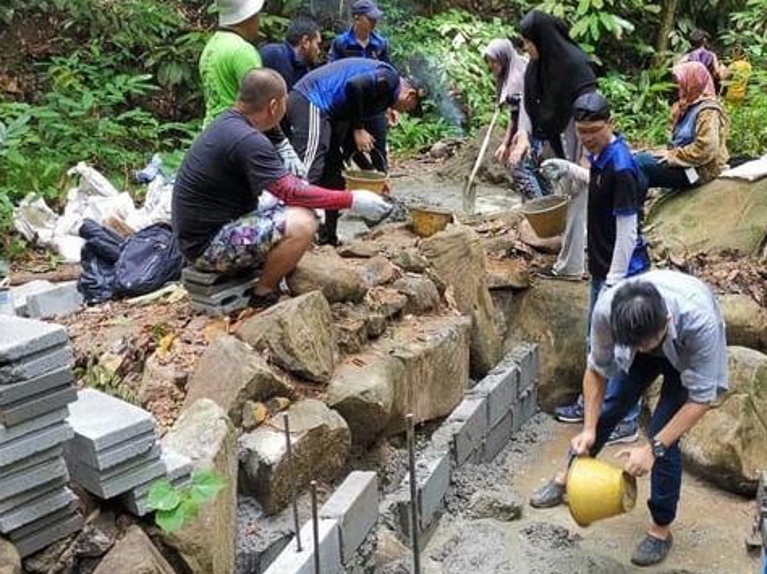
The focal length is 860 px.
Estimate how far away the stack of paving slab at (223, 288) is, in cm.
450.0
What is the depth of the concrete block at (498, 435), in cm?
538.3
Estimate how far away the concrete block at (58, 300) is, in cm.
495.7
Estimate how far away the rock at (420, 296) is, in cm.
527.3
